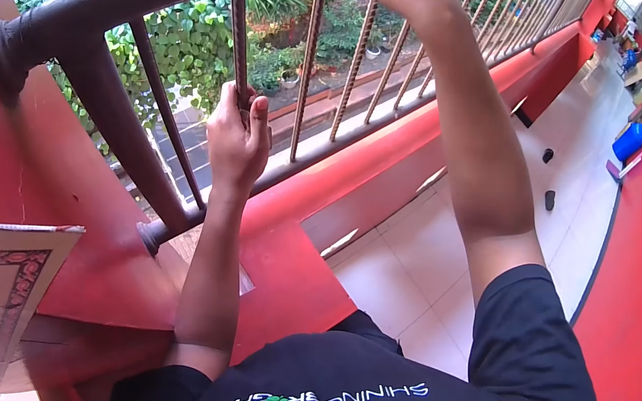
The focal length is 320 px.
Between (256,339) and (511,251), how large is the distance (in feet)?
1.503

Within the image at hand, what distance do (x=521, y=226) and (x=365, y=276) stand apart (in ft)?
5.402

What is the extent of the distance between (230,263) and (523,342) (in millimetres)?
339

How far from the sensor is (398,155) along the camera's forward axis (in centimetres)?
80.4

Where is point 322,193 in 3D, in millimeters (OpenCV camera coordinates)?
(4, -15, 693)

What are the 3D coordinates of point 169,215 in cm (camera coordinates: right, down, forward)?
(-24.0, 2.7, 46.3)

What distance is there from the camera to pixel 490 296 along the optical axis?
0.821 feet

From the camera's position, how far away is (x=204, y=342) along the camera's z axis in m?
0.371

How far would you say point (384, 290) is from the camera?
1.812 meters

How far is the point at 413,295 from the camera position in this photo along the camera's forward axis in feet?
5.943

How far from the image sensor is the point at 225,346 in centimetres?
39.3

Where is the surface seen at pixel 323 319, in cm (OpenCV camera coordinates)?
(1.0, 22.8, 57.8)

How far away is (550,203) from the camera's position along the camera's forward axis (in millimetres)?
2271

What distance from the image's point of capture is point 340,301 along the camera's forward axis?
61.2cm

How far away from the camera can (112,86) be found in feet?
0.722
